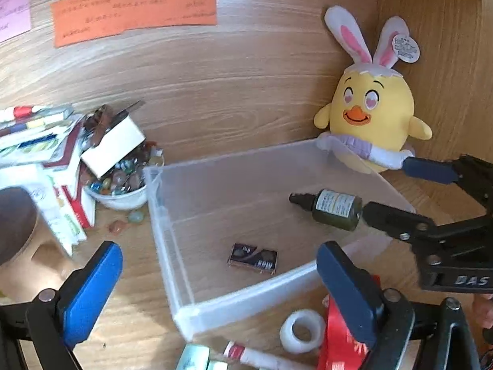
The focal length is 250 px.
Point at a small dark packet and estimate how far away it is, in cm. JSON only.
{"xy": [253, 256], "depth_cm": 24.4}
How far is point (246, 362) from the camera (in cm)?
15.8
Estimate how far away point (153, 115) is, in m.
0.33
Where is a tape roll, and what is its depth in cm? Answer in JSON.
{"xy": [302, 330], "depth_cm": 18.6}
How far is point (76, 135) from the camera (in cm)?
24.0
